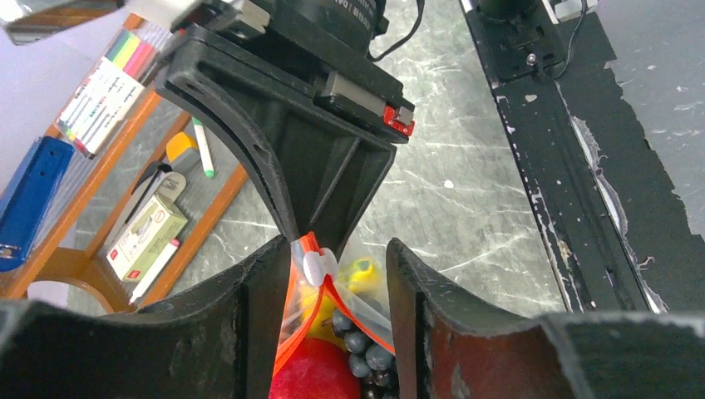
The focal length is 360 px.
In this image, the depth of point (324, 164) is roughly 0.167 m.
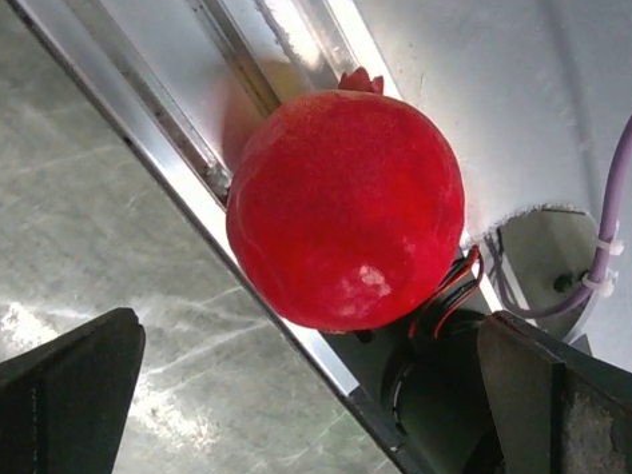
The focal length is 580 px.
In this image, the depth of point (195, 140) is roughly 0.198 m.
